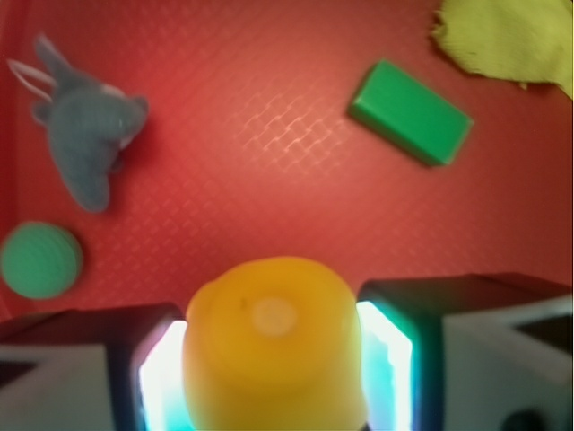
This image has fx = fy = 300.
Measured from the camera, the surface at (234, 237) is 17.2 centimeters away.
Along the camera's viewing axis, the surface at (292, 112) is 16.6 centimeters out.
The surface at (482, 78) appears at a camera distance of 16.7 centimeters.
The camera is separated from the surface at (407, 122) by 15.6 centimeters.
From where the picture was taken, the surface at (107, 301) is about 17.4 centimeters away.
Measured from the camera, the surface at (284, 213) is 17.2 centimeters away.
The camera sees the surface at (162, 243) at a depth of 17.1 centimeters.
